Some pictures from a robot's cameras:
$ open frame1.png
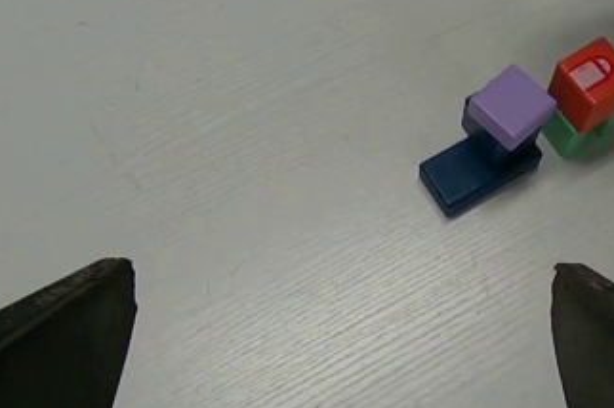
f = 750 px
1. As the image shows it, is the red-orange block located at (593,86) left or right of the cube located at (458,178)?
right
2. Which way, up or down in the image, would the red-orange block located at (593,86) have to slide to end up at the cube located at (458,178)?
down
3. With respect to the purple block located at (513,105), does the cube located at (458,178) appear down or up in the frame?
down
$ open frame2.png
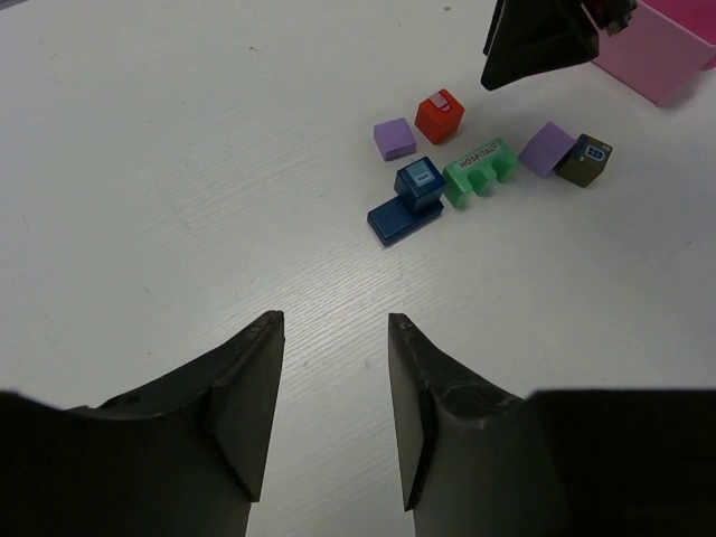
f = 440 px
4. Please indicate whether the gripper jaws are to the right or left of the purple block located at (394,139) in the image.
left
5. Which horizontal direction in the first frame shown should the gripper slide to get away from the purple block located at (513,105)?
left
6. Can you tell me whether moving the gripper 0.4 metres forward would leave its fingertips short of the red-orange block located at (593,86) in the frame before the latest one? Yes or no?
No
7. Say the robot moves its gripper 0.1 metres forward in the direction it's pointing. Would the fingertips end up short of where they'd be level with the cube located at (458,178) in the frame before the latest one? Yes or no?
Yes
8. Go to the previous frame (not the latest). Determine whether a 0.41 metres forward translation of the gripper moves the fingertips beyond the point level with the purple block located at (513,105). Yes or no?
Yes
